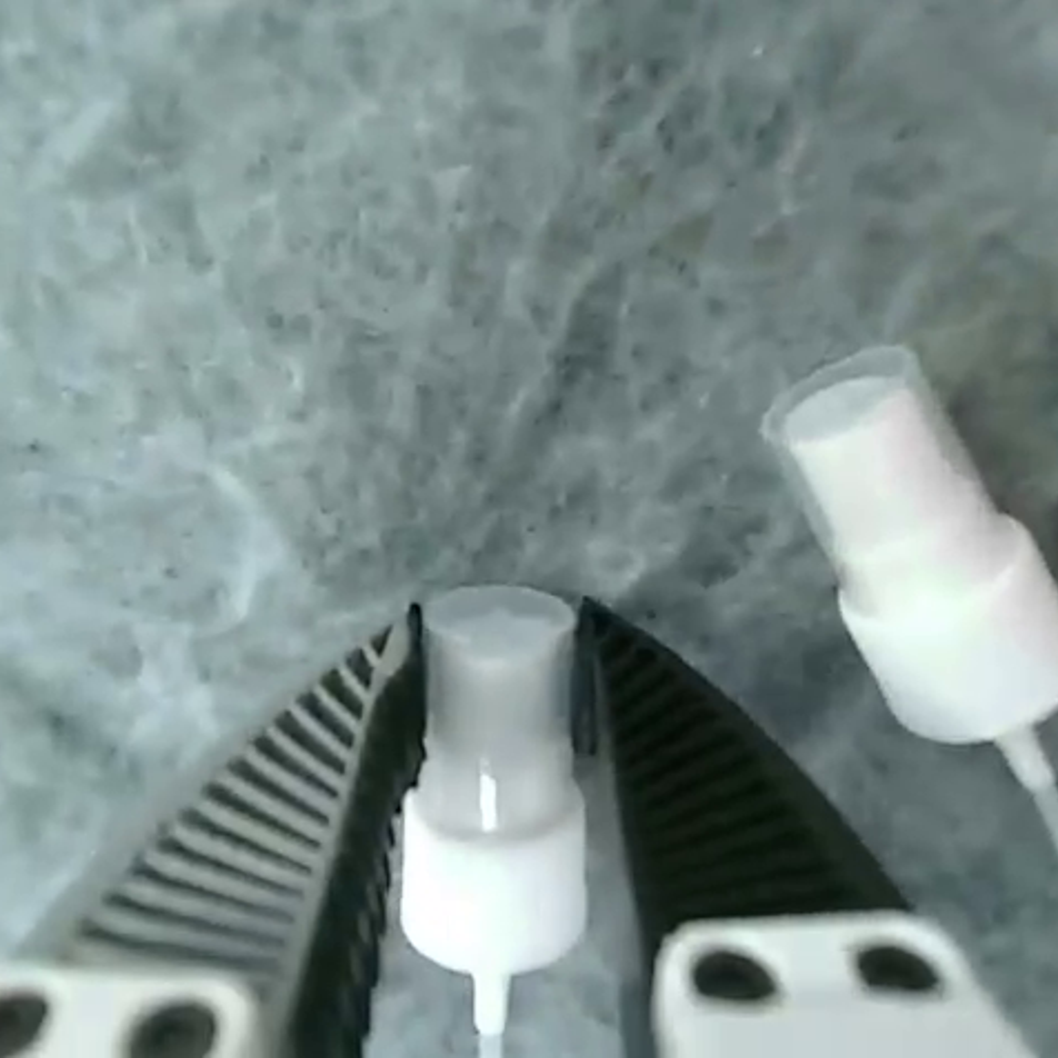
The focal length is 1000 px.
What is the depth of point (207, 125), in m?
0.108
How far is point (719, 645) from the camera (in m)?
0.125
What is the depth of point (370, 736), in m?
0.105
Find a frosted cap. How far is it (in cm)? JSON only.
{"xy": [879, 467], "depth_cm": 10.6}
